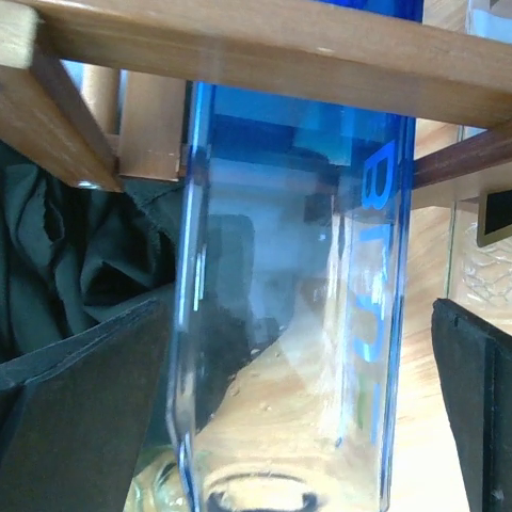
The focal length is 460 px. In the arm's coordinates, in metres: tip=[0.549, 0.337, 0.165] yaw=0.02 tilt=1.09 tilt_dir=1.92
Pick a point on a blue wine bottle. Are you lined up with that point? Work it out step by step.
Blue wine bottle: pixel (297, 235)
Going straight down, the gripper lands at: (299, 313)
Gap right in the image ≈ 0.016 m
Gap up in the image ≈ 0.020 m
Image right, in the arm's axes = (cos(yaw), sin(yaw)) = (cos(0.02), sin(0.02)) = (1.000, 0.020)
Image up, in the arm's axes = (-sin(yaw), cos(yaw)) = (-0.020, 1.000)
Move = gap right × image right + gap up × image up = 0.016 × (1.000, 0.020) + 0.020 × (-0.020, 1.000) = (0.016, 0.020) m
Goal = tip + move = (0.549, 0.337) + (0.016, 0.020) = (0.565, 0.357) m
Distance to move = √(0.016² + 0.020²) = 0.026 m
Lined up (within 0.02 m)? 0.026 ≥ 0.02, so no
